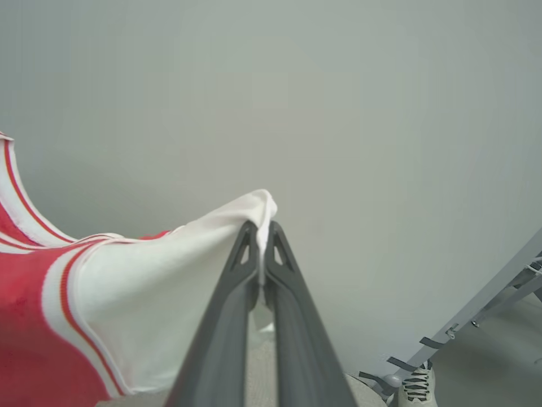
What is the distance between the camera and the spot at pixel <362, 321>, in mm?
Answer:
About 613 mm
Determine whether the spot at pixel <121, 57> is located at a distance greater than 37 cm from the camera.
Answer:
Yes
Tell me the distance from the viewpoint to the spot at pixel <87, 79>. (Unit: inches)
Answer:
About 20.8 in
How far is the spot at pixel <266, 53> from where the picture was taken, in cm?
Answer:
About 43.7 cm
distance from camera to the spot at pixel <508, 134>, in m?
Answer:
About 0.406 m
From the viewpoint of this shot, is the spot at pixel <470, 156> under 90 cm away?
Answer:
Yes
